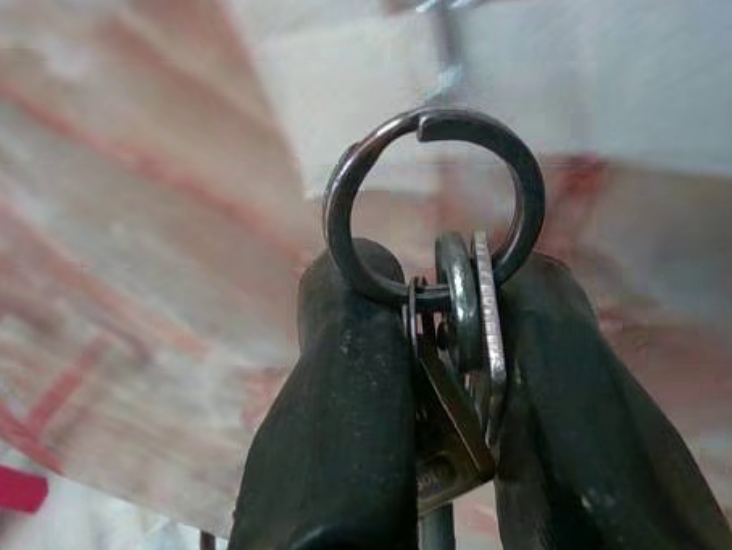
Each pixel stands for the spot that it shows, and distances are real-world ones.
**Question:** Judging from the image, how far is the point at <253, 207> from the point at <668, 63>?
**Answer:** approx. 10.6 cm

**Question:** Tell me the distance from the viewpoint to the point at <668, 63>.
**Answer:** approx. 9.3 cm

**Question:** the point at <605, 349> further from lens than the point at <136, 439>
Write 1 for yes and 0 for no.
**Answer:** 0

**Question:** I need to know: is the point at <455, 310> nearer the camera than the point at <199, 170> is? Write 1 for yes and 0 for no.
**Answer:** 1

